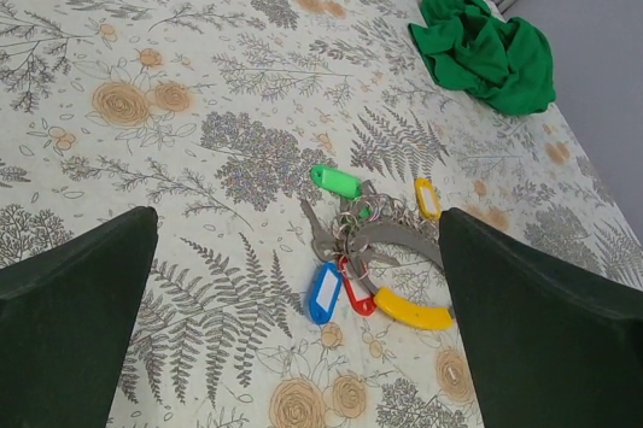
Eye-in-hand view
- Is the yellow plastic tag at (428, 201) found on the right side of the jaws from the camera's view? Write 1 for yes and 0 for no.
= 1
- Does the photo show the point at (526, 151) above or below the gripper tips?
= above
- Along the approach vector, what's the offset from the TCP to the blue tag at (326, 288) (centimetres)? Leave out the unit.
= 6.2
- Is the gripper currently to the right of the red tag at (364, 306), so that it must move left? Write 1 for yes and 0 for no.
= 0
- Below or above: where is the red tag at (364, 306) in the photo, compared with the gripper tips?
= below
